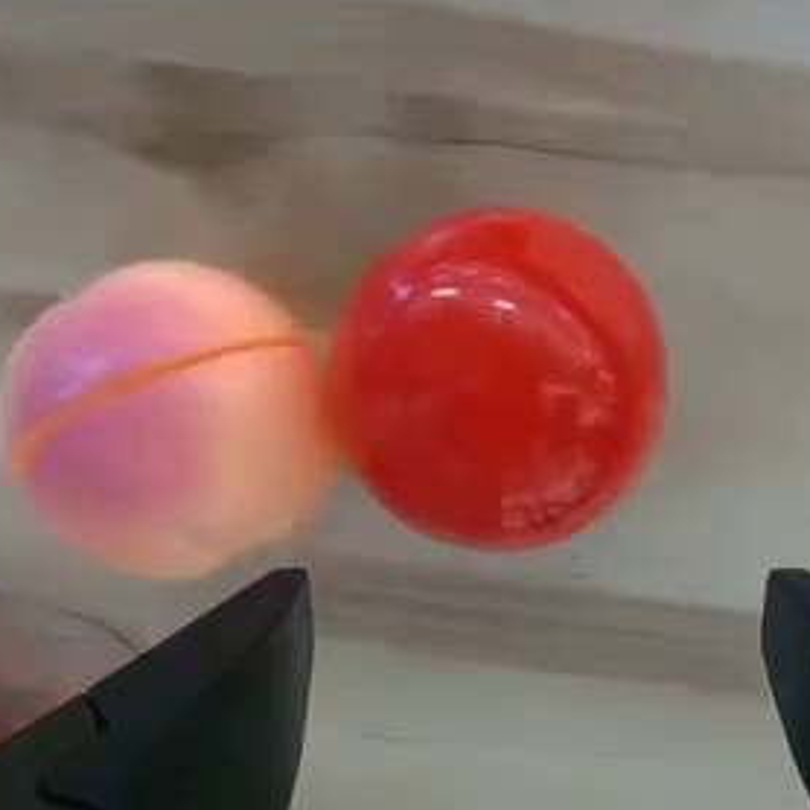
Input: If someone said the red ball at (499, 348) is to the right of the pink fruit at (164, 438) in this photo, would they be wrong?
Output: no
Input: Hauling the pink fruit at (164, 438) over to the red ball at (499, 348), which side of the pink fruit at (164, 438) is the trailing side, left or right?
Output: left
